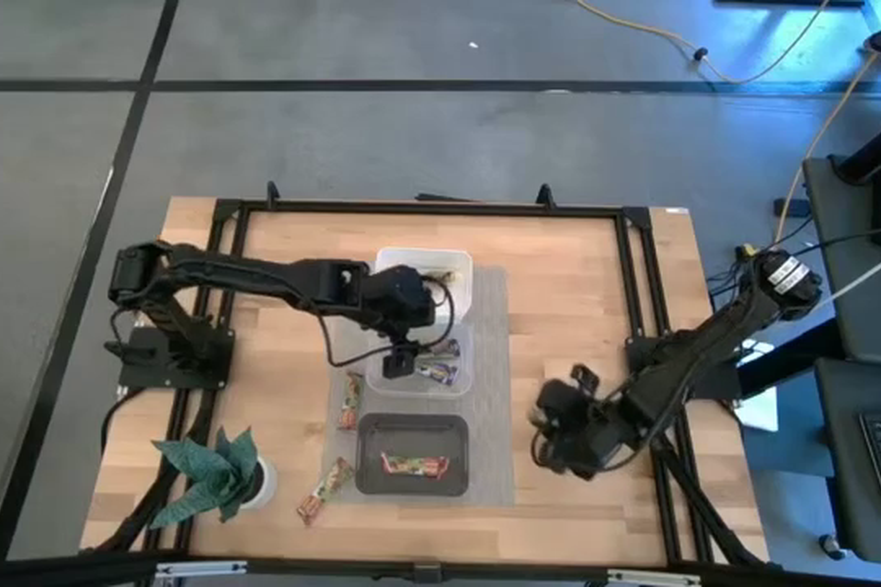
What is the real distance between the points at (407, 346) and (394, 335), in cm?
3.0
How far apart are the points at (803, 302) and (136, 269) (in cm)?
88.1
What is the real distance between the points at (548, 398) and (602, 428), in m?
0.099
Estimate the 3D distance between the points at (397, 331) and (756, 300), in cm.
49.9
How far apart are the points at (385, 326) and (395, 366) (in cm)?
6.3
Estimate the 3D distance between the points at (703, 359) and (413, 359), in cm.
40.7
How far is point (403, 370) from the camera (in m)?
0.804
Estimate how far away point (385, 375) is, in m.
0.824
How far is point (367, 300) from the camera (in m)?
0.744
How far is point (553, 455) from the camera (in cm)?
81.0
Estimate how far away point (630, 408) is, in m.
0.712
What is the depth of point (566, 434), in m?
0.838
